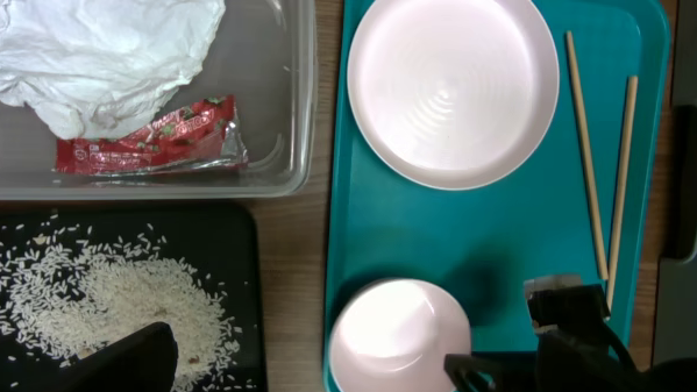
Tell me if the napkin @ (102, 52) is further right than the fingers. No
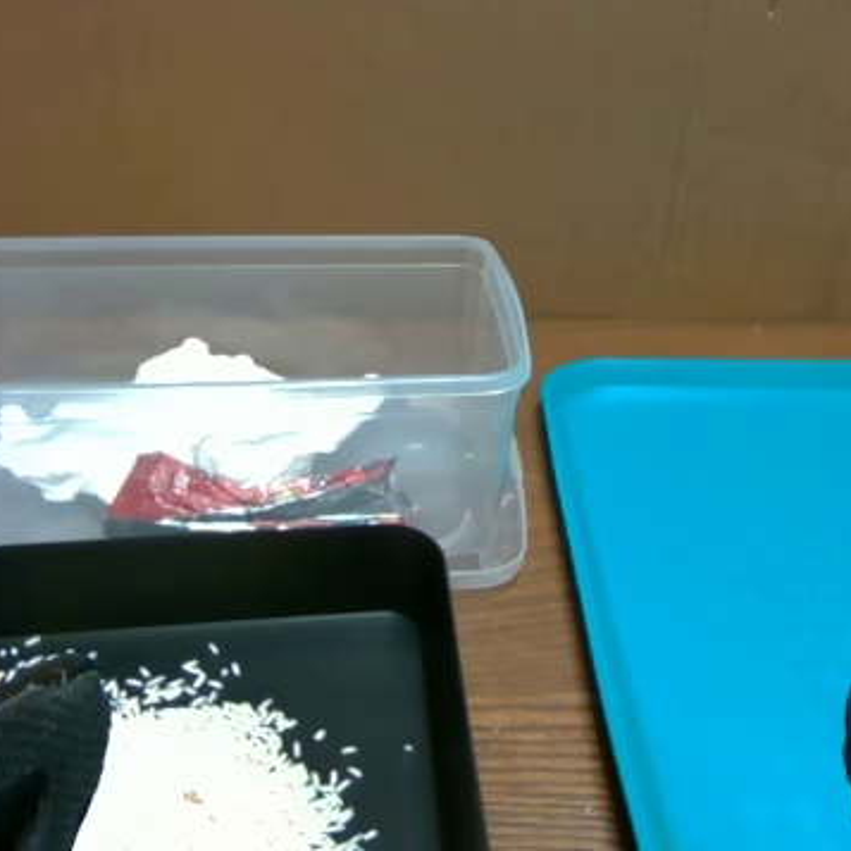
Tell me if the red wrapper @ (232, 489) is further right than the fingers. No
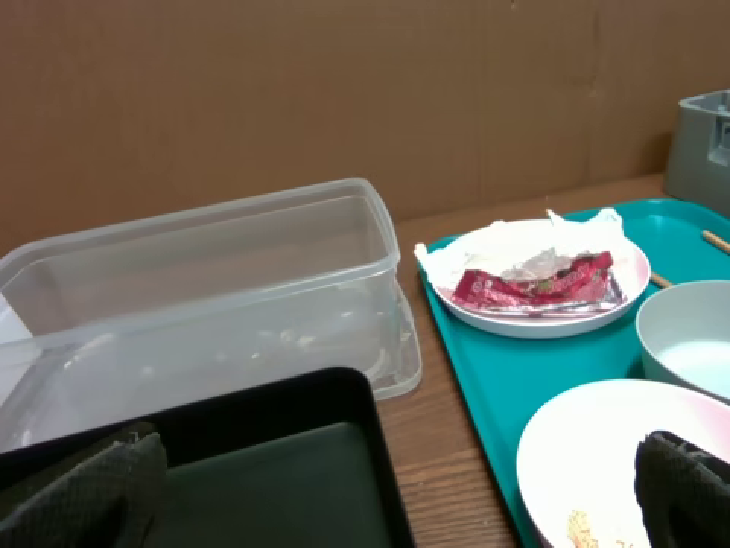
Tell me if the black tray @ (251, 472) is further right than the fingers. No
